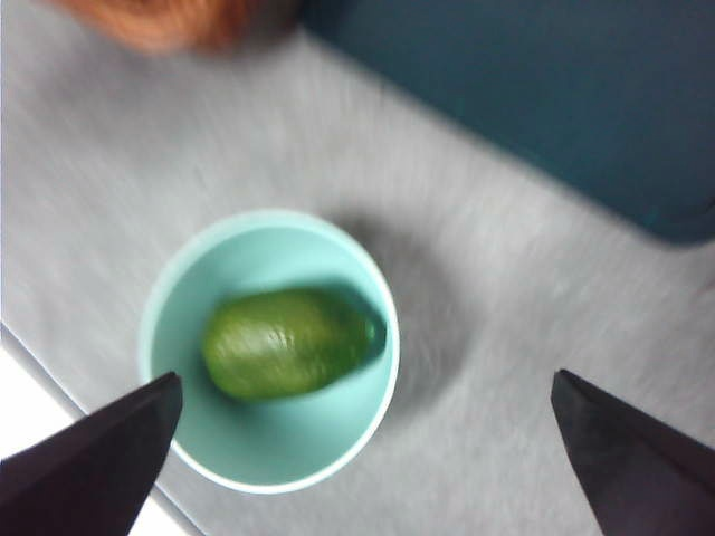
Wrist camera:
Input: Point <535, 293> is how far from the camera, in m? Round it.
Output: 0.25 meters
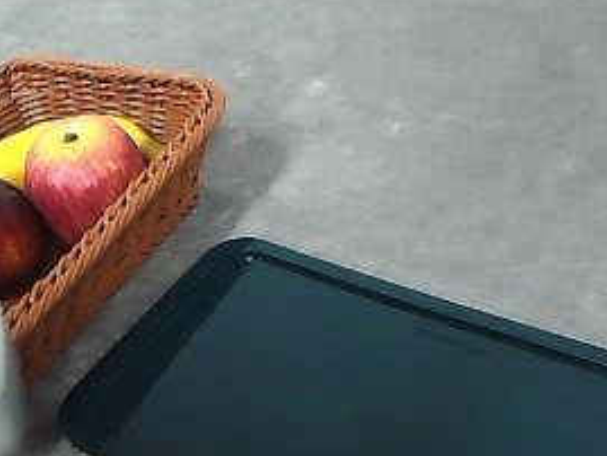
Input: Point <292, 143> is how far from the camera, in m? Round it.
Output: 0.68 meters
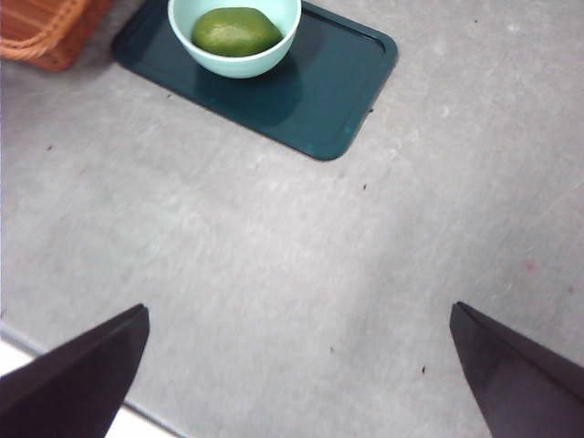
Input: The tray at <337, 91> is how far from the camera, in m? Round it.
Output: 0.42 meters
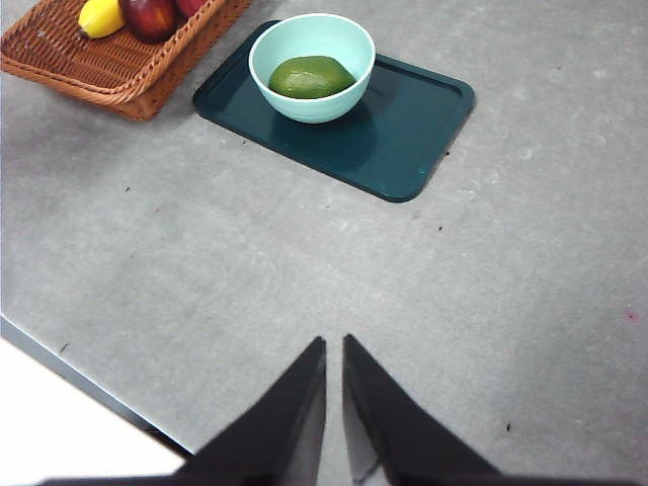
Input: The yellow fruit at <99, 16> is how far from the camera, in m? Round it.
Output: 0.52 meters
